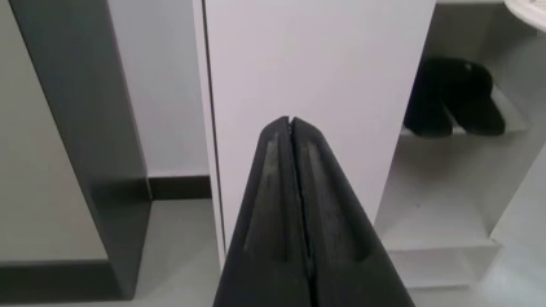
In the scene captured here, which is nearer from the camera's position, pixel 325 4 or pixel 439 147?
pixel 325 4

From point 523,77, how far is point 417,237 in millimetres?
292

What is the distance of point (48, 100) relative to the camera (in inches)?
17.95

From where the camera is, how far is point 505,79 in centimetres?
67.2

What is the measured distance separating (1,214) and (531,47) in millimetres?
782

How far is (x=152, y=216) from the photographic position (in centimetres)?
88.5

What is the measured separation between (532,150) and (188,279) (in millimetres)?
598

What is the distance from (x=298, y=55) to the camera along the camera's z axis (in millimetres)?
440

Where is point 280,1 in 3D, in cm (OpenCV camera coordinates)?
(0.6, -14.5, 40.2)

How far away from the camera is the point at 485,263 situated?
735 millimetres

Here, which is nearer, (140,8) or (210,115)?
(210,115)

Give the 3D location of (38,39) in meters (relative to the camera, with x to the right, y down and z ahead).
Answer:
(-0.243, -0.118, 0.422)

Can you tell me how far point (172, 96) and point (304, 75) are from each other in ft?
1.233

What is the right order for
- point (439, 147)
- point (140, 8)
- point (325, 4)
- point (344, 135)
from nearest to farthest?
1. point (325, 4)
2. point (344, 135)
3. point (140, 8)
4. point (439, 147)

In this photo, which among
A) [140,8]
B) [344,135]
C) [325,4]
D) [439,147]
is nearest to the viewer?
[325,4]

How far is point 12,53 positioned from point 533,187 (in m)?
0.680

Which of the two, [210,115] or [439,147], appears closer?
[210,115]

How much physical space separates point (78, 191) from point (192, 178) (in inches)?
14.09

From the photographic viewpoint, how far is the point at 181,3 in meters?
0.652

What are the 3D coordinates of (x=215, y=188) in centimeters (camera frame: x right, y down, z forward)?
(-7.8, 4.7, 56.1)

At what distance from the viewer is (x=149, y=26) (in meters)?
0.673

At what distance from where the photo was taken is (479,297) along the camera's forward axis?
0.773m

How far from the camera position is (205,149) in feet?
2.779
